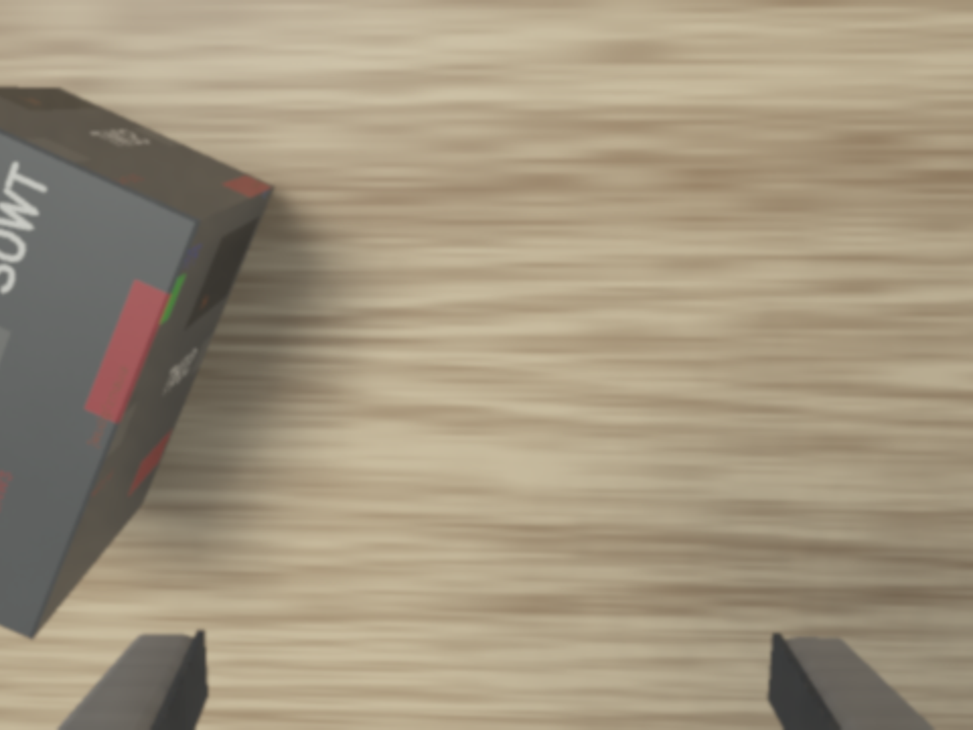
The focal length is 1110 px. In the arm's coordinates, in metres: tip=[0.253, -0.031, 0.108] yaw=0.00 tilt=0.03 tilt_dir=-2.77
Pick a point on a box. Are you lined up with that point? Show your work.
Box: pixel (11, 345)
Where the gripper would land: (480, 332)
Offset right in the image ≈ -0.098 m
Offset up in the image ≈ 0.015 m
Image right, in the arm's axes = (cos(yaw), sin(yaw)) = (cos(0.00), sin(0.00)) = (1.000, 0.000)
Image up, in the arm's axes = (-sin(yaw), cos(yaw)) = (0.000, 1.000)
Move = offset right × image right + offset up × image up = -0.098 × (1.000, 0.000) + 0.015 × (0.000, 1.000) = (-0.098, 0.015) m
New position = tip + move = (0.253, -0.031) + (-0.098, 0.015) = (0.155, -0.016) m
Distance to move = √((-0.098)² + 0.015²) = 0.099 m
Lined up (within 0.02 m)? 0.099 ≥ 0.02, so no
